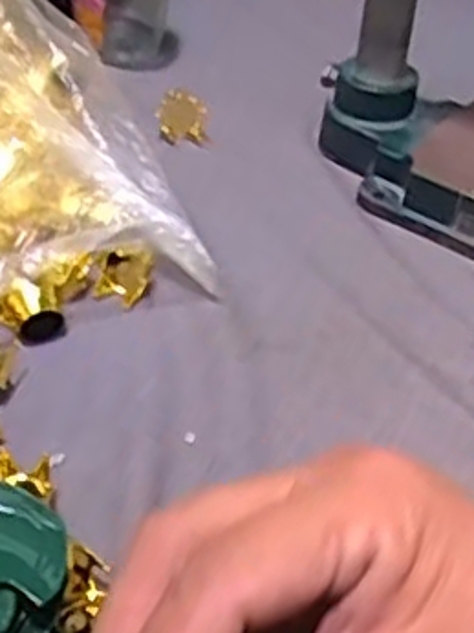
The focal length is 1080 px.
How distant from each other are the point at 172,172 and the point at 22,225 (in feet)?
0.40

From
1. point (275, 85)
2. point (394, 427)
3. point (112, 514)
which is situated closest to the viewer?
point (112, 514)

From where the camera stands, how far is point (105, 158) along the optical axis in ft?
1.82

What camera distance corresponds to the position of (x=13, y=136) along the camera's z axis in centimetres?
54.0

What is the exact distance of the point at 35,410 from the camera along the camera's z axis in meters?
0.46

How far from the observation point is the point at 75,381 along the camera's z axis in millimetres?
477

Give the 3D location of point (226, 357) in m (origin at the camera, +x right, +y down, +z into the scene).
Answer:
(-0.005, 0.019, 0.495)

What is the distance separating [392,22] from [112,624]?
47.1 cm

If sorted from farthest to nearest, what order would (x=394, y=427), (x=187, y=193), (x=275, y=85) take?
(x=275, y=85), (x=187, y=193), (x=394, y=427)

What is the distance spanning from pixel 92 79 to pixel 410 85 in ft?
0.60

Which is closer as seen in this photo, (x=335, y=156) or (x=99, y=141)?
(x=99, y=141)

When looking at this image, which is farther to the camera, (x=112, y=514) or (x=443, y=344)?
(x=443, y=344)

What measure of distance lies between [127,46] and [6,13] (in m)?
0.15

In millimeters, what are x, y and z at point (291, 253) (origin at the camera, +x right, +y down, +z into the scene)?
(29, -32, 574)

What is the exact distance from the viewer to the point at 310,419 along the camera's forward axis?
46.6 cm

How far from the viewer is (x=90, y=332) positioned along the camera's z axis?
511mm

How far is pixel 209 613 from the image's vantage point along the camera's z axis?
8.33 inches

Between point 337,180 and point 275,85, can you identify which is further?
point 275,85

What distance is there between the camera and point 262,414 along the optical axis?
46.6 cm

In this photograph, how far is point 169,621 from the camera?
0.697 feet

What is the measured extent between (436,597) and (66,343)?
0.31 metres

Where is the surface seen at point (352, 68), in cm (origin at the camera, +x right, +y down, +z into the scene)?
(6.6, -14.1, 64.5)
